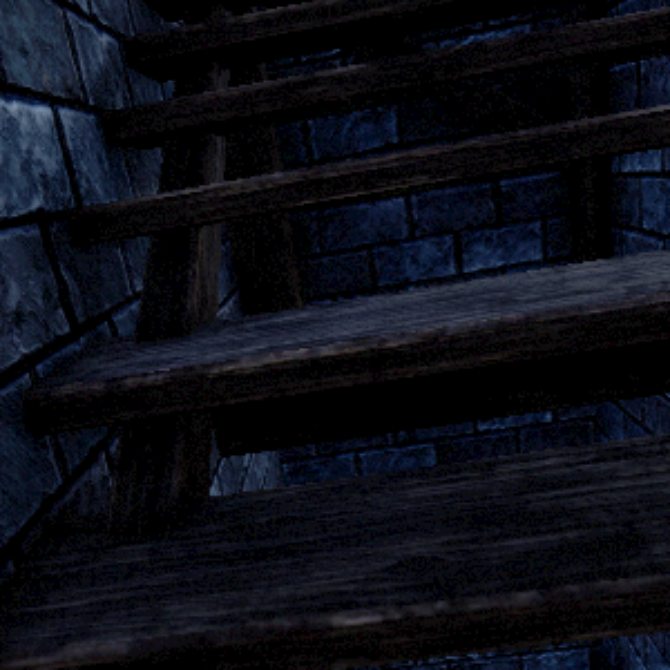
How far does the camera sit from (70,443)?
1083 millimetres

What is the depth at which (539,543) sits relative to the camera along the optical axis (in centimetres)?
73

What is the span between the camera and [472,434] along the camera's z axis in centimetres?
338

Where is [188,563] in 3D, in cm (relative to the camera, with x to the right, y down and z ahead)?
(-17, 27, 80)

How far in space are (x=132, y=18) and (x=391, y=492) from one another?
1594 mm

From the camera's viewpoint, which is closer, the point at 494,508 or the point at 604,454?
the point at 494,508

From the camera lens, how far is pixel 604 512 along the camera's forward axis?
30.6 inches

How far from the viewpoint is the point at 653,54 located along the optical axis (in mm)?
1723

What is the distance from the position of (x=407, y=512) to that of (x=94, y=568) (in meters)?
0.38

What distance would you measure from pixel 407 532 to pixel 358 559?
0.07 m

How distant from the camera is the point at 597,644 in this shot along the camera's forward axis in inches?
143

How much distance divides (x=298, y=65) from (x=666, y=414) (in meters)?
1.96

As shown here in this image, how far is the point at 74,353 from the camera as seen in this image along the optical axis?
1.17 meters

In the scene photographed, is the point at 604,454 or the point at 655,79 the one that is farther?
the point at 655,79

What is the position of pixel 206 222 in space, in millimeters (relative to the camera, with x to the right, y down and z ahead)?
(-220, -184, 1252)

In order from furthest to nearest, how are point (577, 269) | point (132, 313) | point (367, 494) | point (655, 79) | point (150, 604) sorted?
point (655, 79) → point (132, 313) → point (577, 269) → point (367, 494) → point (150, 604)

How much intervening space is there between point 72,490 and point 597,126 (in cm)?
101

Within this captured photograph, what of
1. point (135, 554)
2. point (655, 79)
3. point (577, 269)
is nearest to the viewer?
point (135, 554)

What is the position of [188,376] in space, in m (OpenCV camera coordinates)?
(-0.19, 0.06, 0.95)

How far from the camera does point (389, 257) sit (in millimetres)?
3207

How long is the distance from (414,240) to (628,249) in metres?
0.87

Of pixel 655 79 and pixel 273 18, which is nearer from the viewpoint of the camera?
pixel 273 18

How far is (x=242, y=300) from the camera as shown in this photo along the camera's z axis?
117 inches
